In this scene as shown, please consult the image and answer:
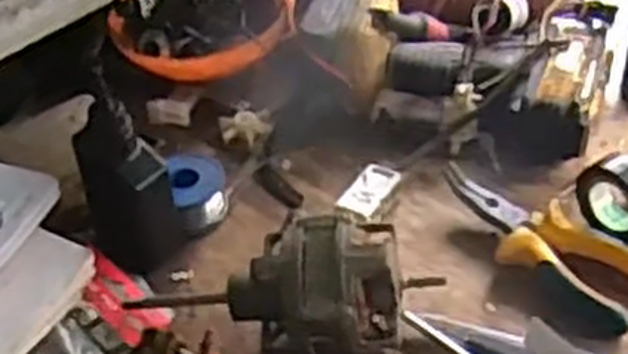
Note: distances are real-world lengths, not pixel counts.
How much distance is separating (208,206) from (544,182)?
23.1 centimetres

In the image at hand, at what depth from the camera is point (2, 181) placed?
0.664 metres

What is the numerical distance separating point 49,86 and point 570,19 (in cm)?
44.2

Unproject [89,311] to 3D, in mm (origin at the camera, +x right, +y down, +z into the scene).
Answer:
(-140, 84, 647)

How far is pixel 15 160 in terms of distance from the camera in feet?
2.341

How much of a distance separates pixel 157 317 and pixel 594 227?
28.5cm

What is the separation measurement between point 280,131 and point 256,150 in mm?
22

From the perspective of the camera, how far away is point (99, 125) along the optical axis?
0.650 m

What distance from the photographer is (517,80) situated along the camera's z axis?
0.746 meters

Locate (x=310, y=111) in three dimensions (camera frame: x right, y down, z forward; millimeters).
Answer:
(-3, -47, 769)

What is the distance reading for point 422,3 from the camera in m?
0.833

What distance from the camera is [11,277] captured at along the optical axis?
62.4cm

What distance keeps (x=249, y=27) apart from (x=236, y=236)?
0.171m

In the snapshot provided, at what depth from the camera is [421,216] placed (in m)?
0.721

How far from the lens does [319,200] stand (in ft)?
2.408

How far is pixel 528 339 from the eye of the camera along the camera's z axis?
0.614 meters

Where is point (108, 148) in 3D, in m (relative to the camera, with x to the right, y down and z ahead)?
(-0.128, -0.017, 0.654)
